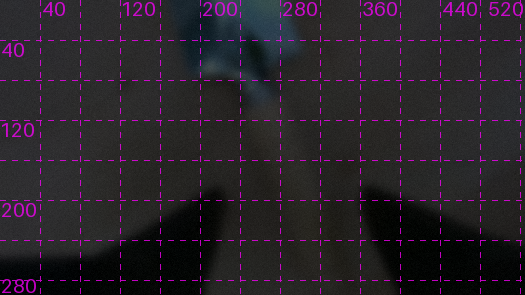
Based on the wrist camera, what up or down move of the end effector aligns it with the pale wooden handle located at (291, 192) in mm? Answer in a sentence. Nudge it 9 mm up.
